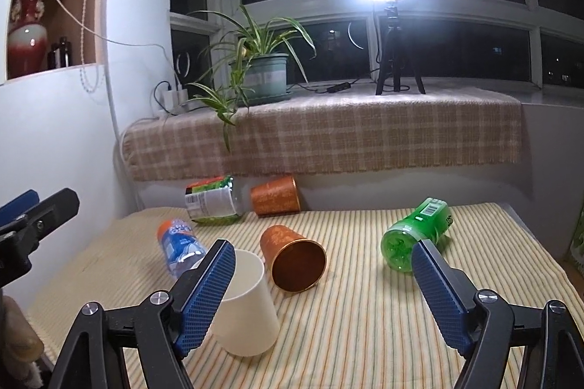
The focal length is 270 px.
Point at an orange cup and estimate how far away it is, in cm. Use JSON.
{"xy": [276, 196], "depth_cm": 47.3}
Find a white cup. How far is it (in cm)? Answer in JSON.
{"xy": [245, 326], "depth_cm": 19.7}
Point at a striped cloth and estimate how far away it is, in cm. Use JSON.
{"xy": [351, 131], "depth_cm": 47.6}
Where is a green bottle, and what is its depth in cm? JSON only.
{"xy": [431, 218], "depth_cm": 33.6}
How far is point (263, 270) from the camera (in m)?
0.216
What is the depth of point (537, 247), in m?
0.296
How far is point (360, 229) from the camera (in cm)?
43.0
